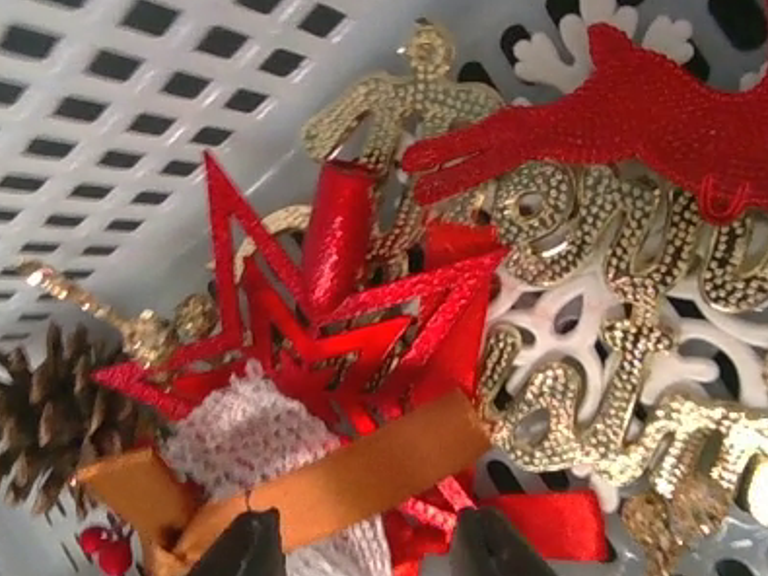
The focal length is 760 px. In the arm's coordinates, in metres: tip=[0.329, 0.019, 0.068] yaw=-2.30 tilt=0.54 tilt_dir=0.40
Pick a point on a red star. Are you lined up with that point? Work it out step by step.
Red star: pixel (337, 329)
Spot straight below the gripper: (488, 423)
Error right in the image ≈ -0.033 m
Error up in the image ≈ 0.011 m
Image right, in the arm's axes = (cos(yaw), sin(yaw)) = (cos(-2.30), sin(-2.30)) = (-0.666, -0.746)
Image up, in the arm's axes = (-sin(yaw), cos(yaw)) = (0.746, -0.666)
Move = error right × image right + error up × image up = -0.033 × (-0.666, -0.746) + 0.011 × (0.746, -0.666) = (0.030, 0.017) m
Goal = tip + move = (0.329, 0.019) + (0.030, 0.017) = (0.359, 0.036) m
Distance to move = √(0.030² + 0.017²) = 0.034 m
Lined up (within 0.02 m)? 0.034 ≥ 0.02, so no
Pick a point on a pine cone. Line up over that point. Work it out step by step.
Pine cone: pixel (35, 417)
Spot straight below the gripper: (488, 423)
Error right in the image ≈ -0.101 m
Error up in the image ≈ -0.013 m
Image right, in the arm's axes = (cos(yaw), sin(yaw)) = (cos(-2.30), sin(-2.30)) = (-0.666, -0.746)
Image up, in the arm's axes = (-sin(yaw), cos(yaw)) = (0.746, -0.666)
Move = error right × image right + error up × image up = -0.101 × (-0.666, -0.746) + (-0.013) × (0.746, -0.666) = (0.058, 0.084) m
Goal = tip + move = (0.329, 0.019) + (0.058, 0.084) = (0.387, 0.103) m
Distance to move = √(0.058² + 0.084²) = 0.102 m
Lined up already (within 0.02 m)? 0.102 ≥ 0.02, so no
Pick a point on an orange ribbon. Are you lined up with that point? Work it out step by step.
Orange ribbon: pixel (317, 485)
Spot straight below the gripper: (488, 423)
Error right in the image ≈ -0.025 m
Error up in the image ≈ -0.010 m
Image right, in the arm's axes = (cos(yaw), sin(yaw)) = (cos(-2.30), sin(-2.30)) = (-0.666, -0.746)
Image up, in the arm's axes = (-sin(yaw), cos(yaw)) = (0.746, -0.666)
Move = error right × image right + error up × image up = -0.025 × (-0.666, -0.746) + (-0.010) × (0.746, -0.666) = (0.009, 0.025) m
Goal = tip + move = (0.329, 0.019) + (0.009, 0.025) = (0.338, 0.044) m
Distance to move = √(0.009² + 0.025²) = 0.027 m
Lined up (within 0.02 m)? 0.027 ≥ 0.02, so no
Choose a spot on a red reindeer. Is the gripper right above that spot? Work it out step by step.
Red reindeer: pixel (765, 106)
Spot straight below the gripper: (488, 423)
Error right in the image ≈ 0.037 m
Error up in the image ≈ 0.053 m
Image right, in the arm's axes = (cos(yaw), sin(yaw)) = (cos(-2.30), sin(-2.30)) = (-0.666, -0.746)
Image up, in the arm's axes = (-sin(yaw), cos(yaw)) = (0.746, -0.666)
Move = error right × image right + error up × image up = 0.037 × (-0.666, -0.746) + 0.053 × (0.746, -0.666) = (0.015, -0.063) m
Goal = tip + move = (0.329, 0.019) + (0.015, -0.063) = (0.344, -0.044) m
Distance to move = √(0.015² + (-0.063)²) = 0.065 m
Lined up (within 0.02 m)? 0.065 ≥ 0.02, so no
